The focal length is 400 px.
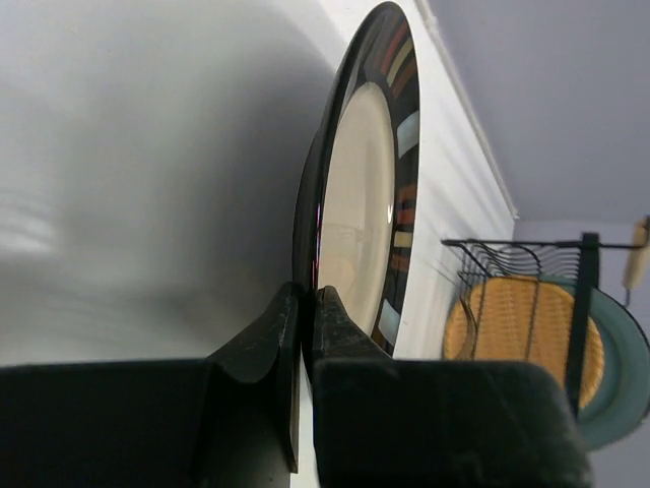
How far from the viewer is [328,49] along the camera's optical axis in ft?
0.858

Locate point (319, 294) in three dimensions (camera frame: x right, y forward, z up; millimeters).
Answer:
(-3, 134, -15)

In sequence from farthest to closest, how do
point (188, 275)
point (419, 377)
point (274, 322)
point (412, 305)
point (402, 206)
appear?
point (412, 305), point (402, 206), point (188, 275), point (274, 322), point (419, 377)

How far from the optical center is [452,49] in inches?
17.73

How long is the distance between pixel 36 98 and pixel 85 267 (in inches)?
2.42

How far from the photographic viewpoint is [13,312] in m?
0.134

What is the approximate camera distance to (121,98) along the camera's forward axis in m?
0.157

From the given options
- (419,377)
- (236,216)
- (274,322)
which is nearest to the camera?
(419,377)

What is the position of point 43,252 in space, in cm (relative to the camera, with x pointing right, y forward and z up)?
(-10.1, 13.9, -0.1)

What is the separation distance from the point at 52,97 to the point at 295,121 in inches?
5.14

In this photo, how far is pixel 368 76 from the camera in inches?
7.74

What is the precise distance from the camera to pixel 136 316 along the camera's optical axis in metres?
0.169

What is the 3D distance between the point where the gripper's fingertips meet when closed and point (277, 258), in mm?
92

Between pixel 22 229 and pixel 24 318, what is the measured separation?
31 mm

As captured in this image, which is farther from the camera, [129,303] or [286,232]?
[286,232]

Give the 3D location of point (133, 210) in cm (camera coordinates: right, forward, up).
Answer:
(-8.1, 16.5, 1.6)

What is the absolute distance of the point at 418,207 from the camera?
40.2cm

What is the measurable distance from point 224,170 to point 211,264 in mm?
48

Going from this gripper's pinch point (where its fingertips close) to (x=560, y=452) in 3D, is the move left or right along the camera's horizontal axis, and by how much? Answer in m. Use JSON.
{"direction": "right", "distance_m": 0.023}

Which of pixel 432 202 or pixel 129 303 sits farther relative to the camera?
pixel 432 202

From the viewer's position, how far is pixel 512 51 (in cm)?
43.8

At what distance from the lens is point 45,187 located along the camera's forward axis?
13.8 centimetres

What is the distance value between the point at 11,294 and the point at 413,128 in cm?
23.0

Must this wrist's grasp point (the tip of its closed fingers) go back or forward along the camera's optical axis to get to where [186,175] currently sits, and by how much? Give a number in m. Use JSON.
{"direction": "forward", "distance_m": 0.034}

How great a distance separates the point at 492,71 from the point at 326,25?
300 mm

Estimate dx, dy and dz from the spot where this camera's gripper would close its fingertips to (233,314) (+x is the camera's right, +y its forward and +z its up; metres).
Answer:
(-0.045, 0.062, -0.018)
